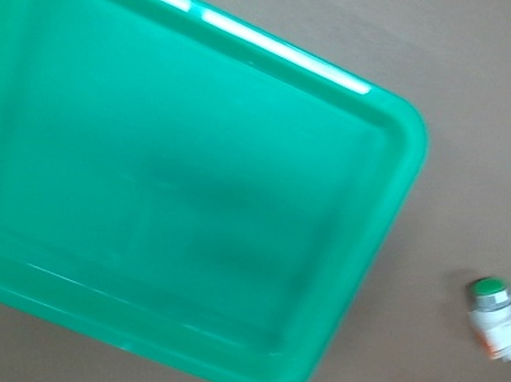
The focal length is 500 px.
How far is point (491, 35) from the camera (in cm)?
36.3
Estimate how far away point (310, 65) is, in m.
0.35
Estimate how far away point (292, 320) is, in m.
0.43
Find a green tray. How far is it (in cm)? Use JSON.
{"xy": [143, 173], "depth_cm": 39.1}
